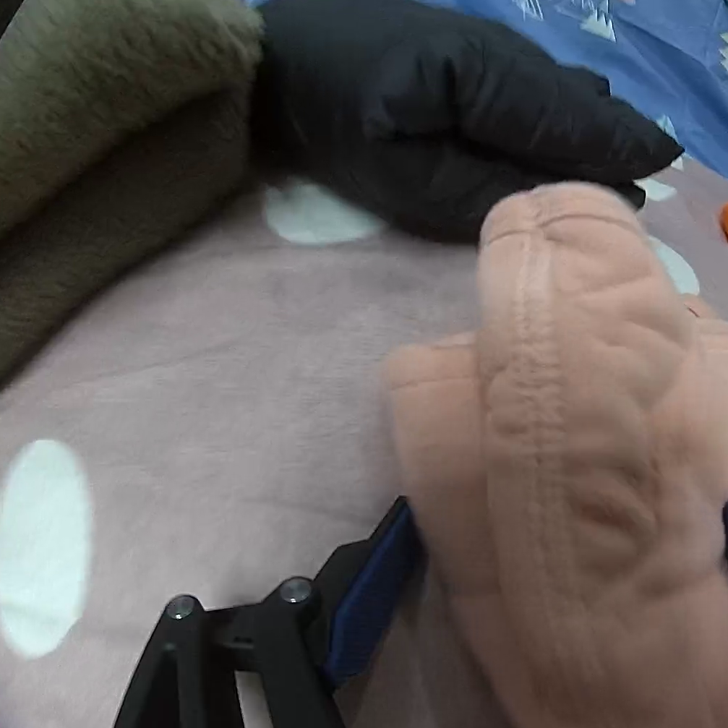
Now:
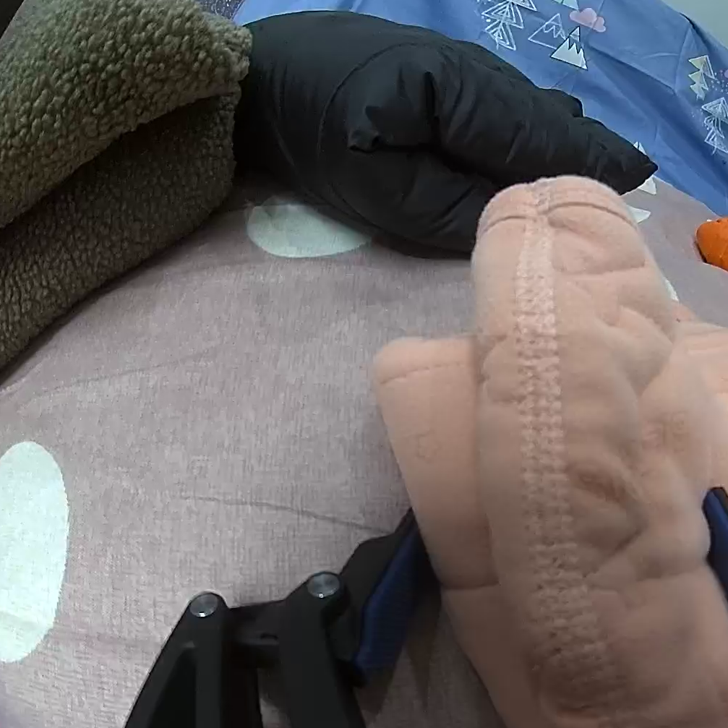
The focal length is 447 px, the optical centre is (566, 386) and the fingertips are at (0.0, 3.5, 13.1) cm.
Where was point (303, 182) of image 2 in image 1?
[320, 164]
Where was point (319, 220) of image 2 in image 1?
[338, 202]
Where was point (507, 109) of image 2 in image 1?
[531, 93]
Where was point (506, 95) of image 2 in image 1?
[530, 79]
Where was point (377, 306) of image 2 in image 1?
[396, 295]
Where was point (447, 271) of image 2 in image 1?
[469, 257]
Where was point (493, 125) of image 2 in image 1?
[516, 110]
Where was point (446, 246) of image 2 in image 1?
[468, 231]
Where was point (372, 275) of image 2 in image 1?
[392, 261]
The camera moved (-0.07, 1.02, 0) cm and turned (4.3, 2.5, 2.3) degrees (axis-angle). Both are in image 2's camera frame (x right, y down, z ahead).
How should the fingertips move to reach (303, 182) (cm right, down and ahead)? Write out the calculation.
Same point in image 1: (320, 164)
Lens distortion: large, but it mostly cancels out here
Corrected for the turn = (320, 164) rotated by (-4.3, -2.5, -2.3) degrees = (295, 210)
Disparity in y = 210 − 182 = 28 px
Pixels from centre = 210 − 386 = -176 px
Depth = (focal length × move down − pixels from centre × move ahead) / disparity = (447 × 1.02 − (-176) × 0) / 28 = (455.94 − 0) / 28 = 455.94 / 28 = 16.3 cm
Right of the camera ≈ -12.1 cm
Down from the camera ≈ -9.3 cm
From the fingertips = (right, down, depth) − fingertips = (-12.1, -9.3, 16.3) − (0.0, 3.5, 13.1) = (-12.1, -12.8, 3.2) cm
Between the fingers? no
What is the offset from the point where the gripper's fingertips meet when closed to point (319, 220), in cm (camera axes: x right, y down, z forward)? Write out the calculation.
Same point in image 1: (338, 202)
Lens distortion: large, but it mostly cancels out here
Corrected for the turn = (338, 202) rotated by (-4.3, -2.5, -2.3) degrees = (313, 246)
Disparity in y = 246 − 220 = 26 px
Pixels from centre = 246 − 386 = -140 px
Depth = (focal length × move down − pixels from centre × move ahead) / disparity = (447 × 1.02 − (-140) × 0) / 26 = (455.94 − 0) / 26 = 455.94 / 26 = 17.5 cm
Right of the camera ≈ -11.5 cm
Down from the camera ≈ -7.7 cm
From the fingertips = (right, down, depth) − fingertips = (-11.5, -7.7, 17.5) − (0.0, 3.5, 13.1) = (-11.5, -11.2, 4.4) cm
Between the fingers? no
